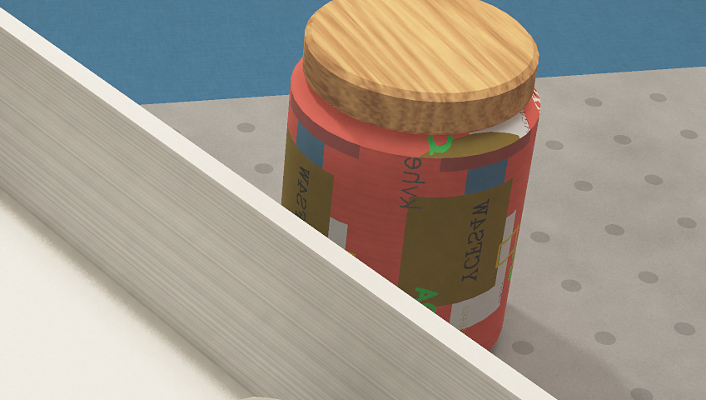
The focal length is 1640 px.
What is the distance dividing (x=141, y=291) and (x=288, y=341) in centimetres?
8.1

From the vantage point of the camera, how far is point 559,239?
642mm

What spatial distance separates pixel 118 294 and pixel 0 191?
79 millimetres

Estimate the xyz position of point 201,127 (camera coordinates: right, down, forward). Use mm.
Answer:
(-63, -30, 688)

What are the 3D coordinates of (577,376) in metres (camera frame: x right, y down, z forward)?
(0.078, 0.061, 0.572)

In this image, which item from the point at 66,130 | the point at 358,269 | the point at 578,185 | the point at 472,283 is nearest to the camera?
the point at 358,269

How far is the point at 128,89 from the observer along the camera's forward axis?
212.6 cm

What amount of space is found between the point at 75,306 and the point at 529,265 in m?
0.172

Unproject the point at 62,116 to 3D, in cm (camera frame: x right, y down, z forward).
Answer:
(-10.2, -2.9, 57.8)

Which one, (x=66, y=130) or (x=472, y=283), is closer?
(x=472, y=283)

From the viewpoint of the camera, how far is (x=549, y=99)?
73.3 centimetres

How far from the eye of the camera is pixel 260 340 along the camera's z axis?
1.737 ft

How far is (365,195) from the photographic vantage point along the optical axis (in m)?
0.515

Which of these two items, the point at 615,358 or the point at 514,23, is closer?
the point at 514,23

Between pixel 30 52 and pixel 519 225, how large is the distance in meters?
0.182

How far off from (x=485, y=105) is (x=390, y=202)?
0.141ft

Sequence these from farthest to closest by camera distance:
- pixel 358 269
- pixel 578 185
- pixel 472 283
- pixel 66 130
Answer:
pixel 578 185 > pixel 66 130 > pixel 472 283 > pixel 358 269

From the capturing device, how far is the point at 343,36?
52.3cm

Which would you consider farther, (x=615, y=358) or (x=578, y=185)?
(x=578, y=185)

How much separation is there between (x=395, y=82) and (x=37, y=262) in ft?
0.552

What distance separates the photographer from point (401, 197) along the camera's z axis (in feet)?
1.682

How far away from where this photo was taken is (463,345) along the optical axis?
46.0 cm

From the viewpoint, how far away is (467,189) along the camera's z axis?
515 millimetres
